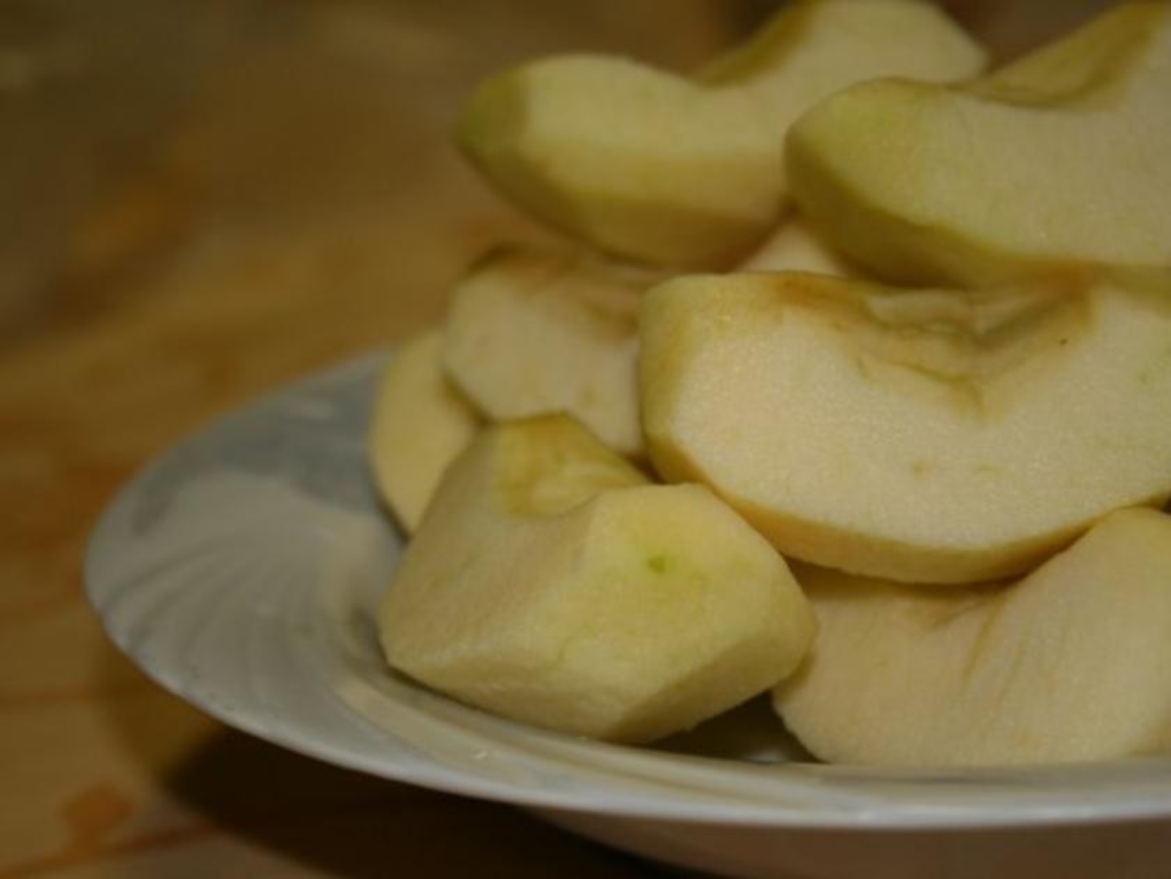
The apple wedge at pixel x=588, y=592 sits 31 centimeters from the camera.
